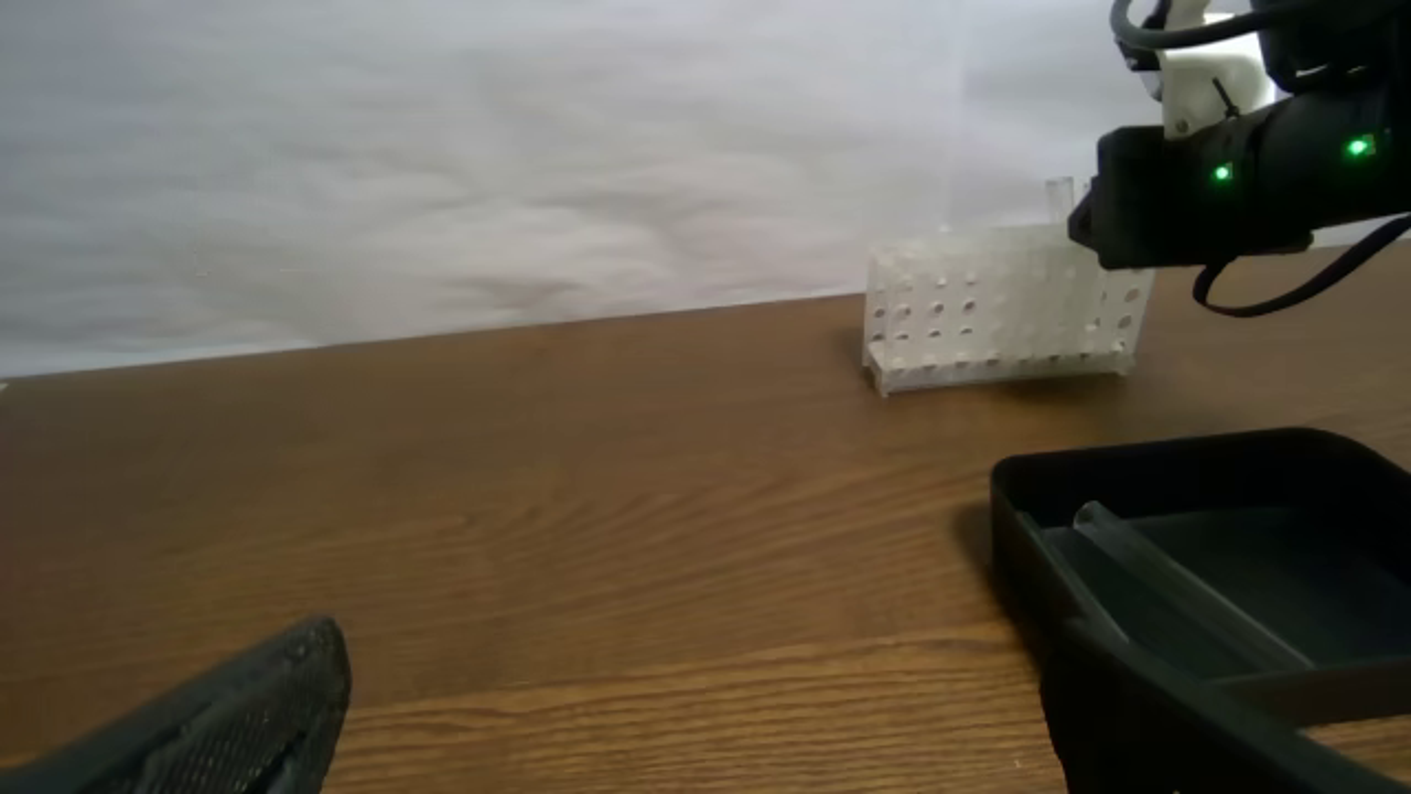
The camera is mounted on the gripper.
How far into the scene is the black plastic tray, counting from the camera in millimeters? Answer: ~346 millimetres
